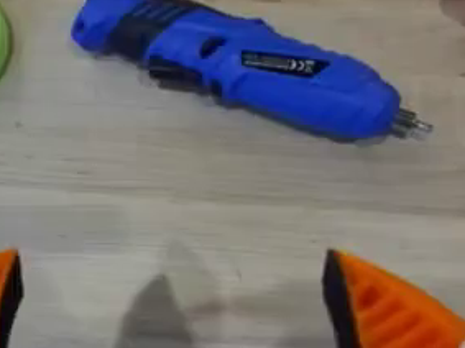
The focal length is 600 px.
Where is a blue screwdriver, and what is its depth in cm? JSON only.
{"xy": [245, 74], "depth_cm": 35.5}
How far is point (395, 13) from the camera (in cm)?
39.1
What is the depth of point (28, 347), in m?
0.387
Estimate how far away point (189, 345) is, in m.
0.379
